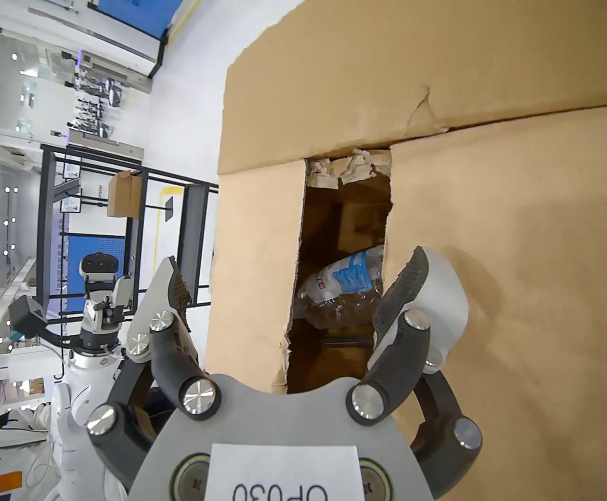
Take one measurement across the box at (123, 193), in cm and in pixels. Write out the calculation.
True size ≈ 21.4 cm
Opposite edges: (123, 216), (125, 171)
Size in pixels = sqrt((125 - 123)^2 + (216 - 171)^2) = 45 px
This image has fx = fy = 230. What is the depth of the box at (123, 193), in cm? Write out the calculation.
Distance = focal length * true size / size in pixels = 230 * 21.4 / 45 = 109.4 cm
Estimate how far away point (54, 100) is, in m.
2.973
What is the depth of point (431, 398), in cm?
7.2
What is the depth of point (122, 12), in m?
2.706
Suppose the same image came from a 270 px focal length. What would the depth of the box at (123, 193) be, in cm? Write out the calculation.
Distance = focal length * true size / size in pixels = 270 * 21.4 / 45 = 128.4 cm
